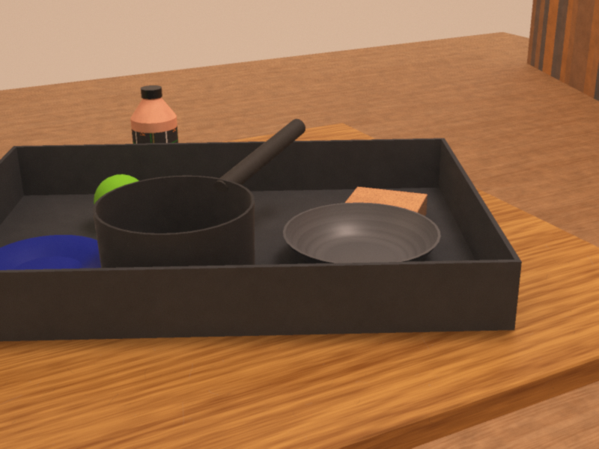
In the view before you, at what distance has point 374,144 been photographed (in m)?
1.150

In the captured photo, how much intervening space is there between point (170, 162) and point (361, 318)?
0.459 metres

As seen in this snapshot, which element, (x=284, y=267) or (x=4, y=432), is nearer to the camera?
(x=4, y=432)

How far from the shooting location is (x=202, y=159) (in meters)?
1.152

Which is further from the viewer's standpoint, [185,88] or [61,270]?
[185,88]

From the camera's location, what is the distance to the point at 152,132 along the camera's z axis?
3.817 feet

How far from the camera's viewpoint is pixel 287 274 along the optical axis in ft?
2.577

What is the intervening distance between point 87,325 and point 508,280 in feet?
1.347

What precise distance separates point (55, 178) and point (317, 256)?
1.403ft

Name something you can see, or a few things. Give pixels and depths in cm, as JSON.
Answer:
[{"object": "bowl", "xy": [361, 234], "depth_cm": 100.7}]

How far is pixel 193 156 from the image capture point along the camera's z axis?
1.150 meters

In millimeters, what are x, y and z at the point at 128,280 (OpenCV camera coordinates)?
(-163, 53, 784)

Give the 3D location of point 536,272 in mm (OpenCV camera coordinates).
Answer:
(268, 55, 931)

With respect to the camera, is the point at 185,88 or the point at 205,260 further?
the point at 185,88

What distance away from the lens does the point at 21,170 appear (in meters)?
1.153

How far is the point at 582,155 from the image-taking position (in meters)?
3.911

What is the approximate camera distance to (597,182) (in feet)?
11.717

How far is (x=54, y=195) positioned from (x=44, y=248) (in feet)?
0.681
